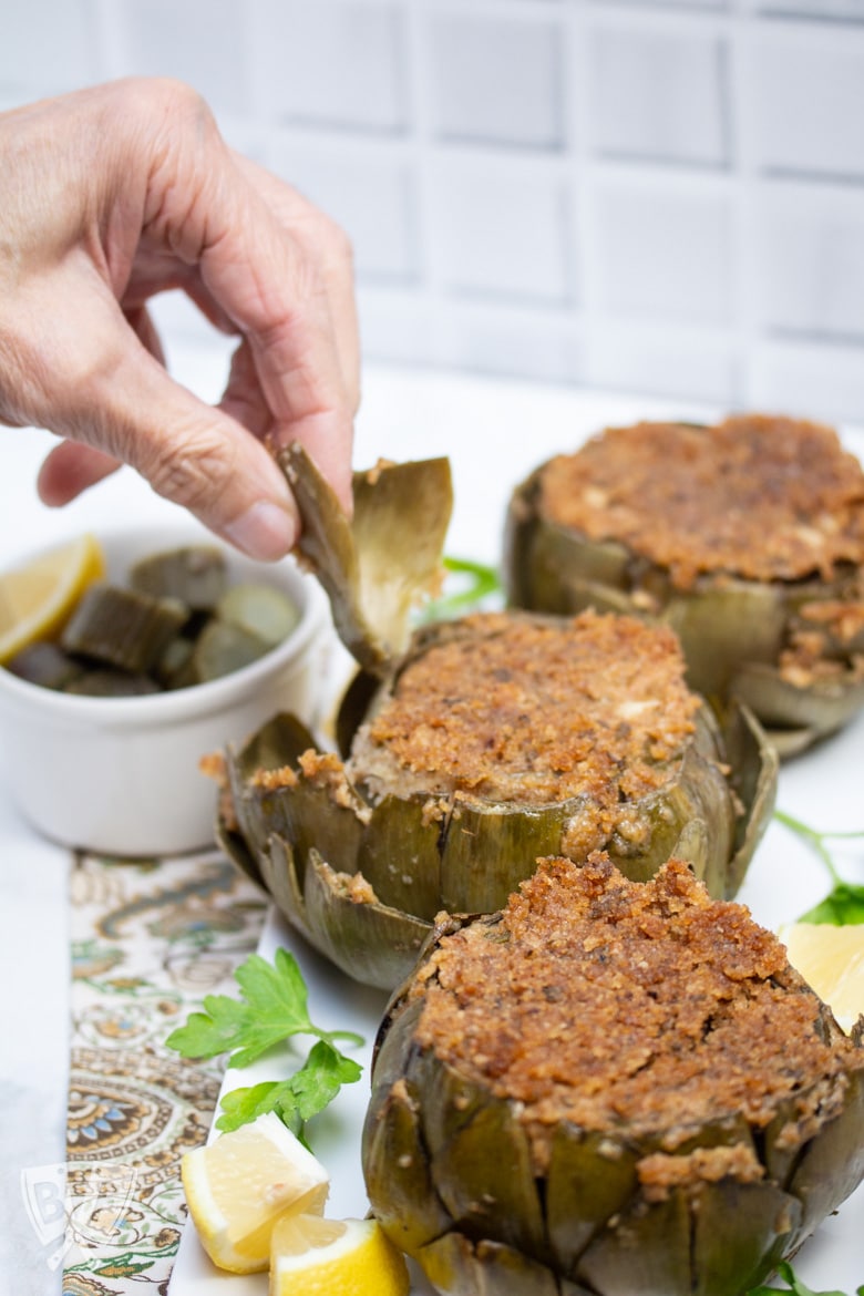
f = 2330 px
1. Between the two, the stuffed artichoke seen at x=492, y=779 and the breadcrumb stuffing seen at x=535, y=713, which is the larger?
The stuffed artichoke
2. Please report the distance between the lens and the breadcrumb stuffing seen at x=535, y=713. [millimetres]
493 mm
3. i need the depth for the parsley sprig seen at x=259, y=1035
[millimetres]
475 mm
